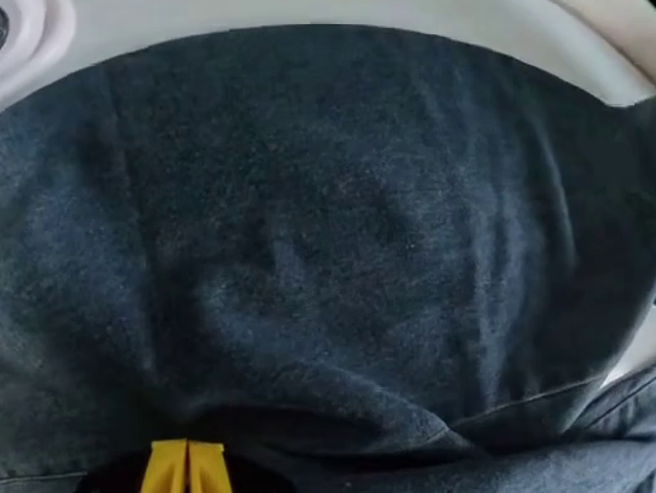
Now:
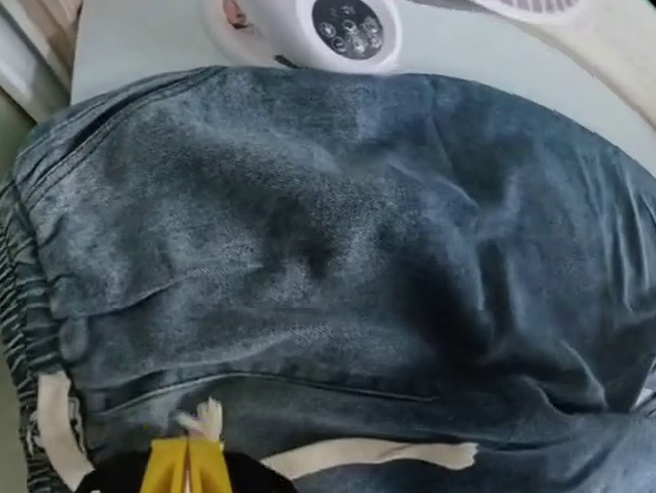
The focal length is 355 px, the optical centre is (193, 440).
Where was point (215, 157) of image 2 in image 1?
out of view
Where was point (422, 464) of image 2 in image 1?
out of view
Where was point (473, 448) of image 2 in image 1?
out of view
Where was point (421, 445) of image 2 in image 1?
out of view
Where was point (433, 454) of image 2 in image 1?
out of view
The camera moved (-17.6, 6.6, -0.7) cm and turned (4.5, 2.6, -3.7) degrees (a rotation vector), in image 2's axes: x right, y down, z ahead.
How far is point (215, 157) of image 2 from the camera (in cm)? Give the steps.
Match in image 1: out of view, so can't triangulate
Estimated depth ≈ 15.4 cm
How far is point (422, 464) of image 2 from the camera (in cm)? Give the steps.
Match in image 1: out of view, so can't triangulate
Estimated depth ≈ 19.0 cm
